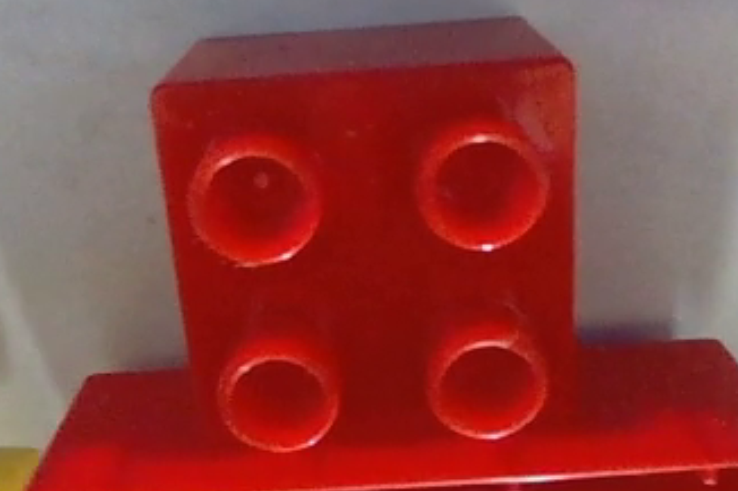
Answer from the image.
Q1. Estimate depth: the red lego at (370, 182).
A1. The camera is 0.068 m from the red lego at (370, 182).

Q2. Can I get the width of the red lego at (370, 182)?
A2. Approximately 0.031 m.

